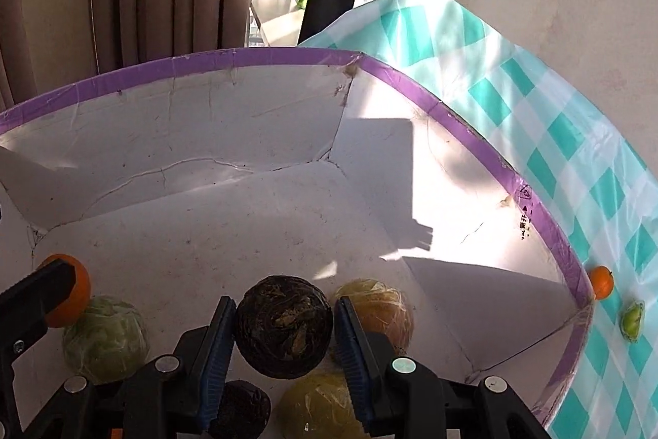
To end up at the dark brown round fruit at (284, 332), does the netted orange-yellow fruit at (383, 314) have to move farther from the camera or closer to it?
closer
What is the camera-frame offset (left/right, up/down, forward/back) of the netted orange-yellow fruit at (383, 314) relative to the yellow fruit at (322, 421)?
right: 40 mm, up: 49 mm, forward: 36 mm
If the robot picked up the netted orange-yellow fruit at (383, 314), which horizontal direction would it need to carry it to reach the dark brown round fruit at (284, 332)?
left
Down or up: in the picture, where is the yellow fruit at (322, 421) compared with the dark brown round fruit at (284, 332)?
down
